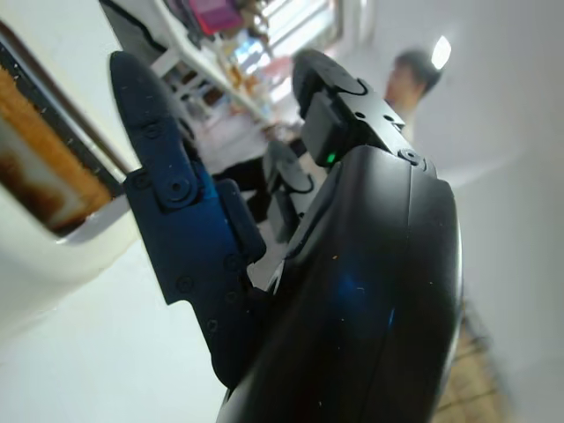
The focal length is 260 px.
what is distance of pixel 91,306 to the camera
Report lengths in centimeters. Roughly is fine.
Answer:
Maybe 28 centimeters.
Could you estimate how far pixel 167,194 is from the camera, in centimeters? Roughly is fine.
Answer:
About 7 centimeters from the camera.
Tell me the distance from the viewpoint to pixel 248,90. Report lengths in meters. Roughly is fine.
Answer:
The depth is 1.75 meters.
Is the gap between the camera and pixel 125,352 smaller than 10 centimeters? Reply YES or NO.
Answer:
NO
